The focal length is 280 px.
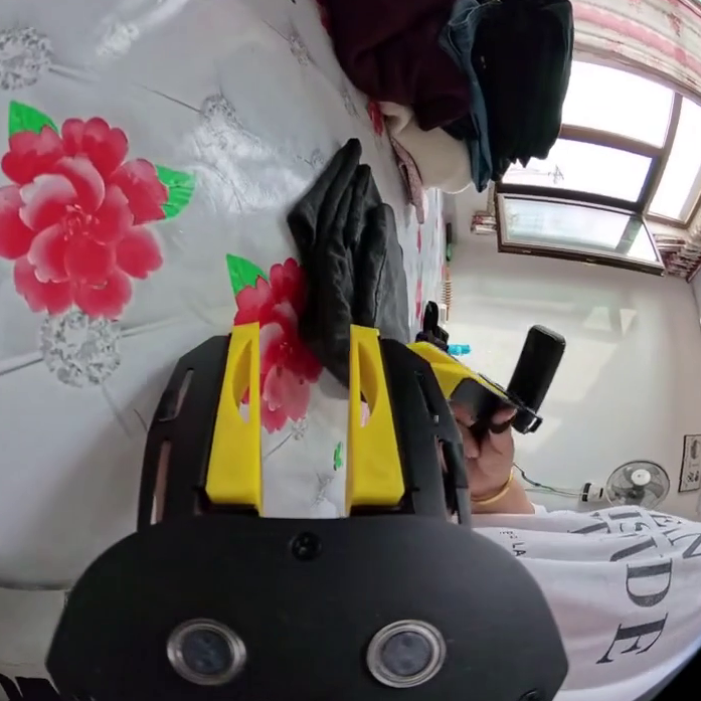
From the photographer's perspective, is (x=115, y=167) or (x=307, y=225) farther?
(x=307, y=225)

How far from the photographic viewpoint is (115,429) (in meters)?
0.089

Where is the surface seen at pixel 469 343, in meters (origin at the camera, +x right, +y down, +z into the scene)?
(0.917, -0.045, 2.100)

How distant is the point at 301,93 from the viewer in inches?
7.00

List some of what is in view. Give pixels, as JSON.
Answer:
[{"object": "window", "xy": [602, 178]}, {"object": "gray long sleeve", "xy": [350, 248]}]

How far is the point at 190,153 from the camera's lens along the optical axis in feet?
0.347

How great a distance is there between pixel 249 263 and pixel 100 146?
108 millimetres

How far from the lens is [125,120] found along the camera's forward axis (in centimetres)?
6.9

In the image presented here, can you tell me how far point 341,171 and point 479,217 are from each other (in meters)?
2.242

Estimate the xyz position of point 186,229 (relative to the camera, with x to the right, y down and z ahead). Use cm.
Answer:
(-7.9, -5.9, 11.5)

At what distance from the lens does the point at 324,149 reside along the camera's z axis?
0.227m

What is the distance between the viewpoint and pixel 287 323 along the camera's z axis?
0.689 ft

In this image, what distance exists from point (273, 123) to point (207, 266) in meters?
0.123

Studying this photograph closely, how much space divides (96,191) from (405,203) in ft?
2.014

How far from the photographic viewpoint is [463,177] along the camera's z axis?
503 millimetres

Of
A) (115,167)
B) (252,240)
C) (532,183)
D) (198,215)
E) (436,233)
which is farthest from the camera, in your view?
(532,183)

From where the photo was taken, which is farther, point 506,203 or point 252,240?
point 506,203

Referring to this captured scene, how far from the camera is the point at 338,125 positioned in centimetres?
24.7
